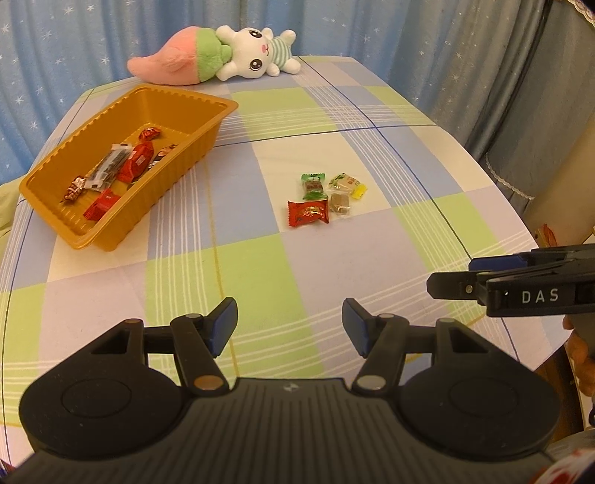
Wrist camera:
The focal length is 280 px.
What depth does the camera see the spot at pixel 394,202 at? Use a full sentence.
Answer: Judging by eye, the spot at pixel 394,202 is 13.3 in from the camera.
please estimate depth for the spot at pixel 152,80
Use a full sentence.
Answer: Measured from the camera, the spot at pixel 152,80 is 19.4 in away.
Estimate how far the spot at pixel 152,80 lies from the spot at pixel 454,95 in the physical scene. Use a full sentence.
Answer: The spot at pixel 454,95 and the spot at pixel 152,80 sit about 48.3 in from each other.
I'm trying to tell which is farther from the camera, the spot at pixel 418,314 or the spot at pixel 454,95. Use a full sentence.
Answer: Of the spot at pixel 418,314 and the spot at pixel 454,95, the one sitting further away is the spot at pixel 454,95.
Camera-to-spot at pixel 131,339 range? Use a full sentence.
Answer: The spot at pixel 131,339 lies at roughly 2.9 in from the camera.
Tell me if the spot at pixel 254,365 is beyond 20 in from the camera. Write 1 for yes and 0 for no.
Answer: 0
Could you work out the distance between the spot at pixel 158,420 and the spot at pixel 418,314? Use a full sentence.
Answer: The vector from the spot at pixel 158,420 to the spot at pixel 418,314 has a length of 10.2 in.
